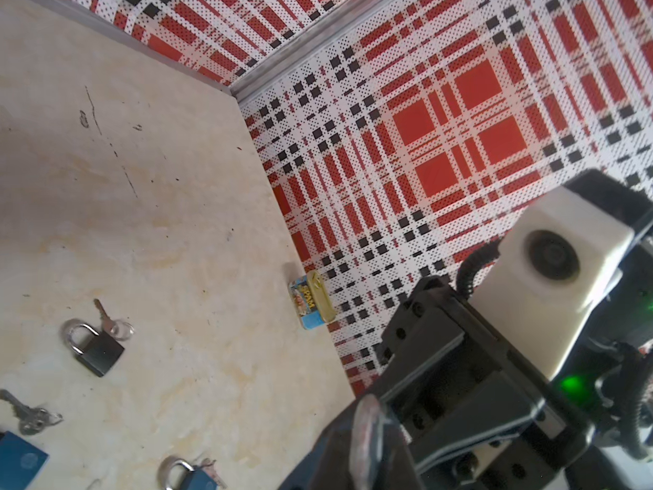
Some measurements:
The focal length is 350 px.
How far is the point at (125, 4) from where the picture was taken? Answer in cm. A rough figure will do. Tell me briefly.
Relative to the camera, the point at (125, 4) sits at a depth of 59 cm.
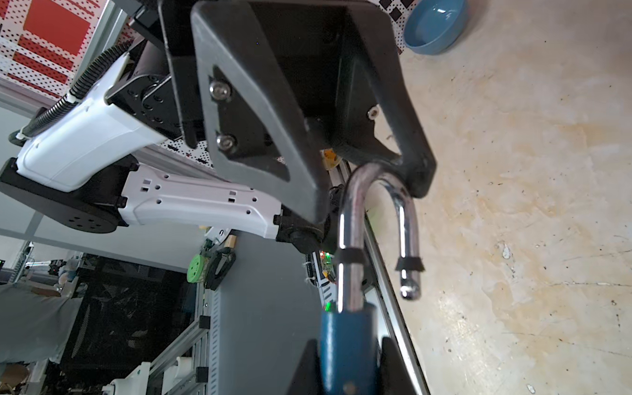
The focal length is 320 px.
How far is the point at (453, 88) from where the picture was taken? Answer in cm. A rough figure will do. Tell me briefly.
Relative to the camera, the point at (453, 88) sits at a depth of 48 cm.
